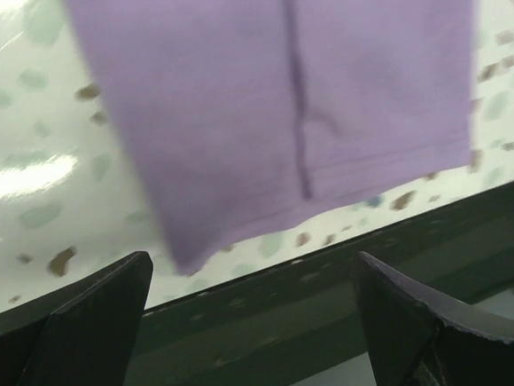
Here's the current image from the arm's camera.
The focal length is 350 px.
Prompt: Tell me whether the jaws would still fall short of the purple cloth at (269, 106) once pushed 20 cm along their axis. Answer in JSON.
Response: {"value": false}

